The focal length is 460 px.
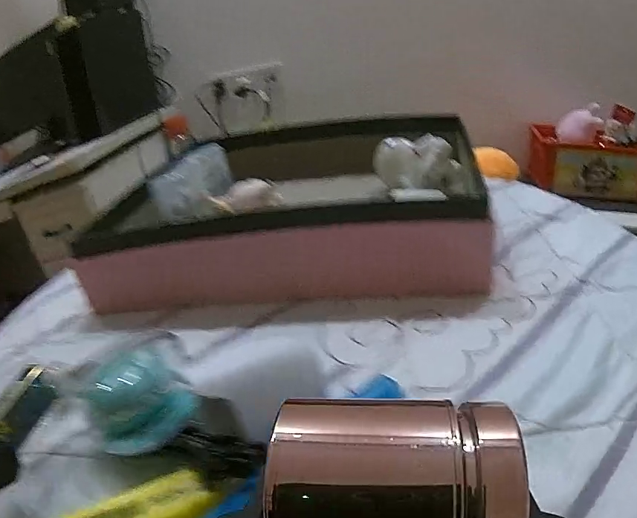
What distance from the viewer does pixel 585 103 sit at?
1.154 m

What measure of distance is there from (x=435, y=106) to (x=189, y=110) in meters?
0.780

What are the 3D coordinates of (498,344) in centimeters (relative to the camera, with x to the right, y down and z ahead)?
(8.6, 4.0, 20.5)

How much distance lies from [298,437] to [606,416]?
14.0 centimetres

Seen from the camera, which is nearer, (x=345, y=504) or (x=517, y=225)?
(x=345, y=504)

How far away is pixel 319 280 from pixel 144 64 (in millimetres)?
1337

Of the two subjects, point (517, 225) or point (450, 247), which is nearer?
point (450, 247)

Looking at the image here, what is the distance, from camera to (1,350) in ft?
0.964

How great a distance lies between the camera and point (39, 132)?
1.505m

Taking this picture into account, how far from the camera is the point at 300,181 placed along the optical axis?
459 millimetres

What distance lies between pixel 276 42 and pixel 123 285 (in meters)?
1.209

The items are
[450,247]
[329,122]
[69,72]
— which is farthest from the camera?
[69,72]

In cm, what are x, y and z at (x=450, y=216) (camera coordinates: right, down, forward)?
(6.7, -2.3, 23.0)

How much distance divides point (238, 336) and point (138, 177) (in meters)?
1.150

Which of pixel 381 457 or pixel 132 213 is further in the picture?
pixel 132 213

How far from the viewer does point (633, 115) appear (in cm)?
108.6

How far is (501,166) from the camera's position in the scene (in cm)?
104.9

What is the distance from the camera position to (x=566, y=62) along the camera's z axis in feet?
3.653

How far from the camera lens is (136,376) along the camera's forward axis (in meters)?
0.178

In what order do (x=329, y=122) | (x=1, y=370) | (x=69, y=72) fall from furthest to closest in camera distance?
(x=69, y=72), (x=329, y=122), (x=1, y=370)

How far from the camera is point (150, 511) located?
0.468 ft

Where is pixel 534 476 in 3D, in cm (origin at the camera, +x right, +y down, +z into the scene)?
(7.7, 7.6, 13.7)

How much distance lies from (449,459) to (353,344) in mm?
144
